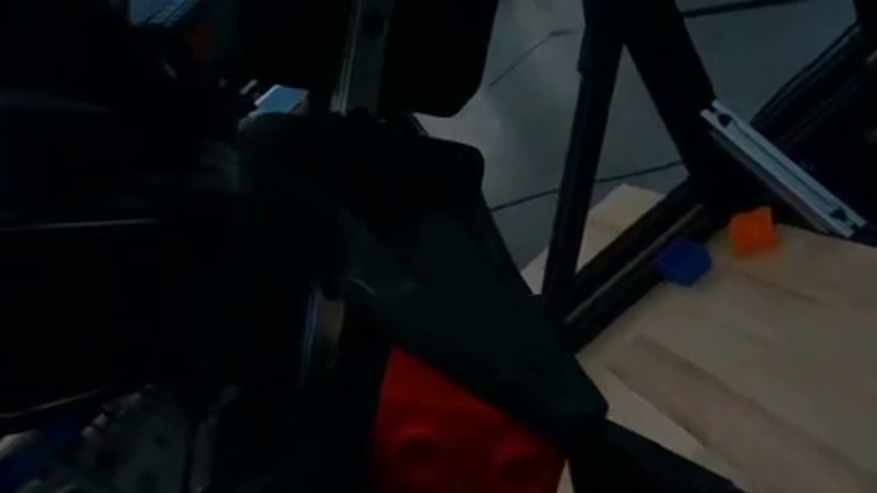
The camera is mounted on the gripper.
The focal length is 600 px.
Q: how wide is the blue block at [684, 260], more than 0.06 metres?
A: No.
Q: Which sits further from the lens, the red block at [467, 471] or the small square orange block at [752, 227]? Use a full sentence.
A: Looking at the small square orange block at [752, 227] and the red block at [467, 471], the one further back is the small square orange block.
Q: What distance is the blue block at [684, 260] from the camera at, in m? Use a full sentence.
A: From the look of it, the blue block at [684, 260] is 0.53 metres from the camera.
